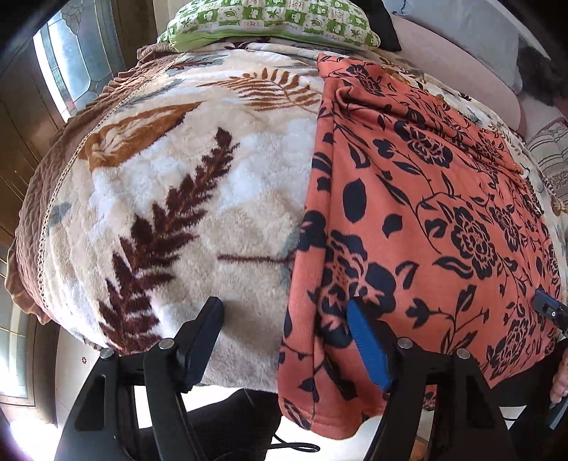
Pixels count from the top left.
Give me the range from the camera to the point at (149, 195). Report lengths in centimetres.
14
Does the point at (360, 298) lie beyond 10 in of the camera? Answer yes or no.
no
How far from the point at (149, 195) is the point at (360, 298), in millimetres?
159
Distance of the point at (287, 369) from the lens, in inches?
4
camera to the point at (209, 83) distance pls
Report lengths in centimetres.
24
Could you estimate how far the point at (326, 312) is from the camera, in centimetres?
11
